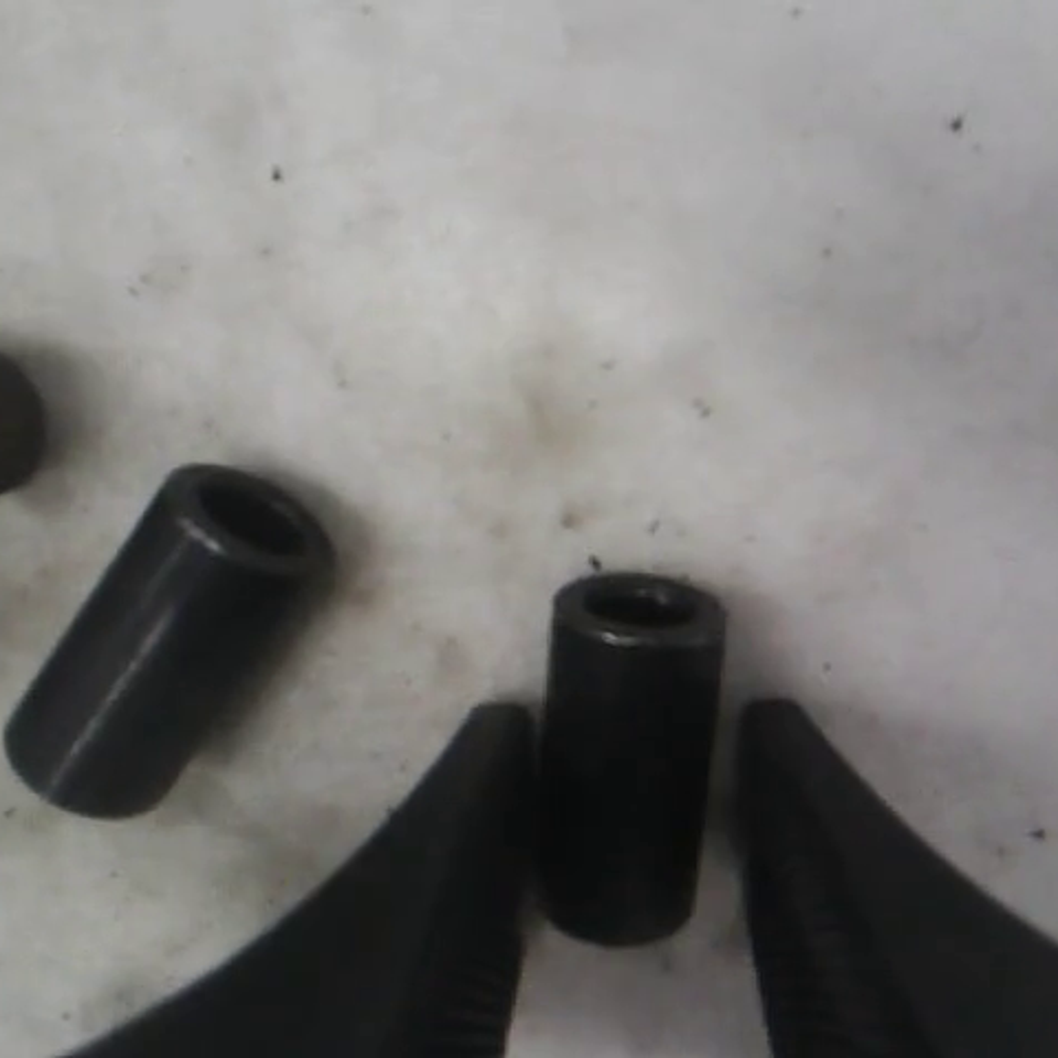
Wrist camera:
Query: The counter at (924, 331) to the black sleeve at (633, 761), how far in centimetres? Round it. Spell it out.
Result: Five centimetres.
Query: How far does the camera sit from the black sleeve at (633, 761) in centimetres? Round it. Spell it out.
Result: Ten centimetres.
